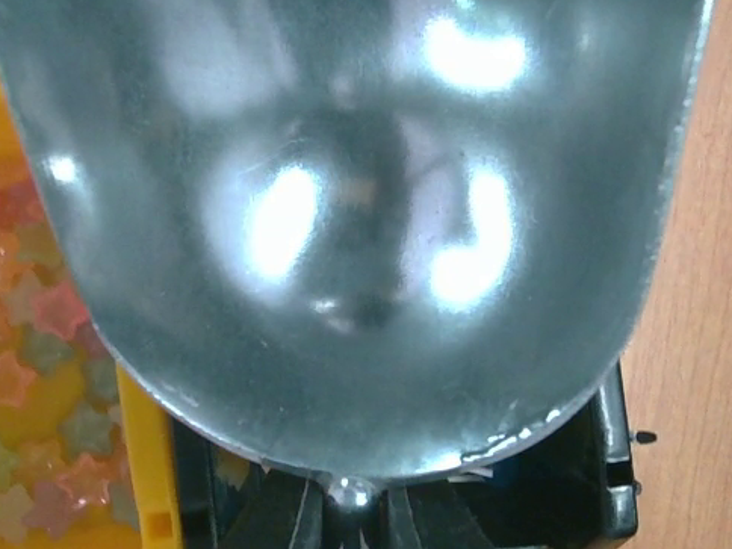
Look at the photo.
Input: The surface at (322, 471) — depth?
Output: approx. 7.4 centimeters
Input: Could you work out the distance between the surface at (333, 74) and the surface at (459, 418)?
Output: approx. 5.5 centimeters
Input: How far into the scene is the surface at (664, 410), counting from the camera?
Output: approx. 24.0 centimeters
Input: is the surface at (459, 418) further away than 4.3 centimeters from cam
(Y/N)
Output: Y
